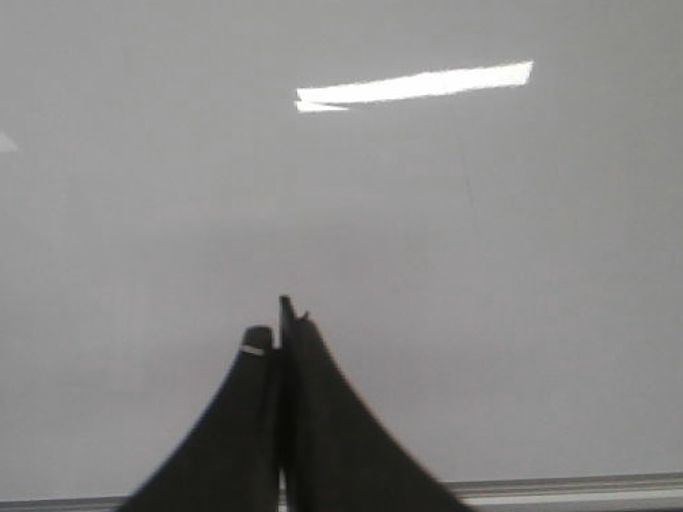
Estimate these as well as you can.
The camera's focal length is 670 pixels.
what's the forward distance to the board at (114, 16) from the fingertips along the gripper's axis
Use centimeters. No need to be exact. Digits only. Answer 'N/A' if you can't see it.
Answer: 27
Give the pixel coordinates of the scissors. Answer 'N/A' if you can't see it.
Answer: N/A
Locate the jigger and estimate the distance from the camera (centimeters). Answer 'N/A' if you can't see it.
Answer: N/A
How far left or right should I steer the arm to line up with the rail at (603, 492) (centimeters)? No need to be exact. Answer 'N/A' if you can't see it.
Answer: right 16
